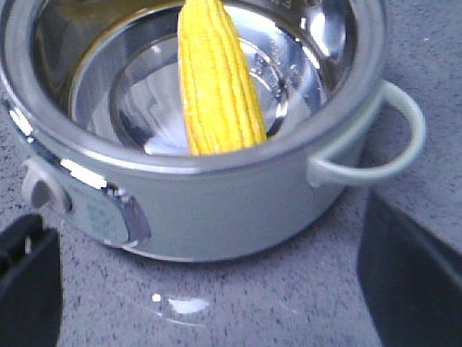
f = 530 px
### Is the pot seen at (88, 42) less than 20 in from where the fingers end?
yes

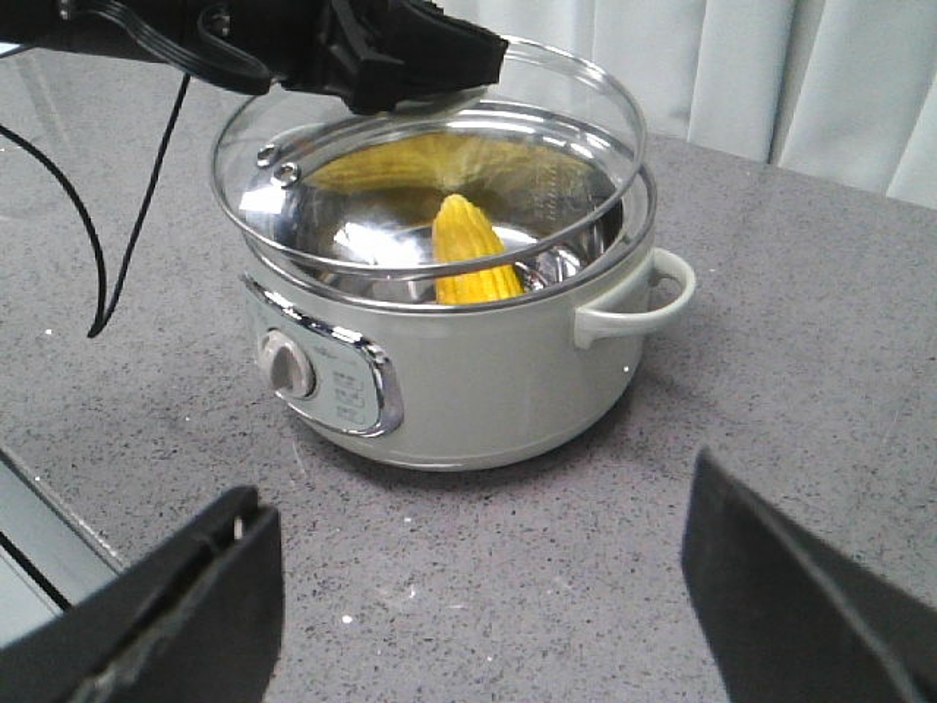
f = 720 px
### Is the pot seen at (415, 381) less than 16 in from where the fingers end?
yes

